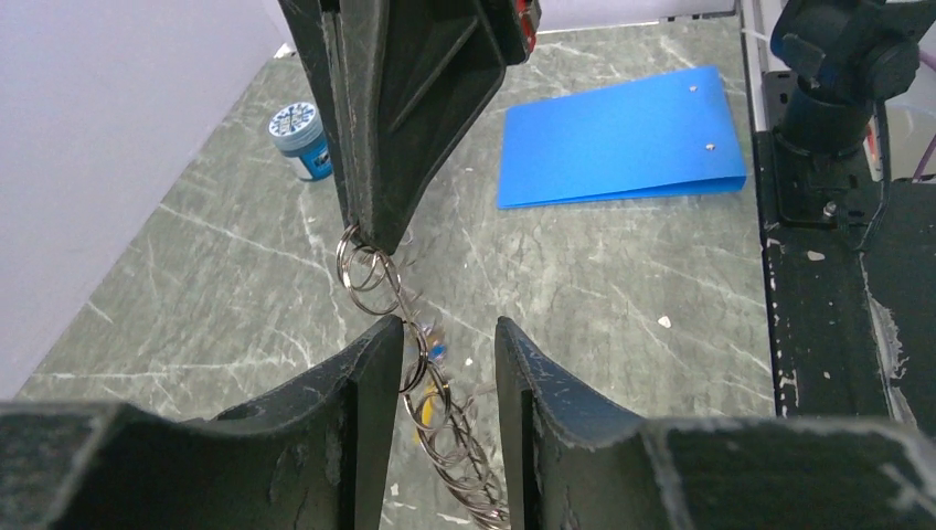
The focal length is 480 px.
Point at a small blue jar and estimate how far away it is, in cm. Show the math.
Location: (297, 131)
Opposite edges: (288, 106), (313, 180)
Apparent size = sqrt((313 - 288)^2 + (180 - 106)^2) = 78 px
Real size: about 8.9 cm
Depth = focal length * real size / apparent size = 480 * 8.9 / 78 = 54.8 cm
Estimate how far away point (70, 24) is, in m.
0.53
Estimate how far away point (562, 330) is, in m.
0.39
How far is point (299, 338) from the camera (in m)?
0.45
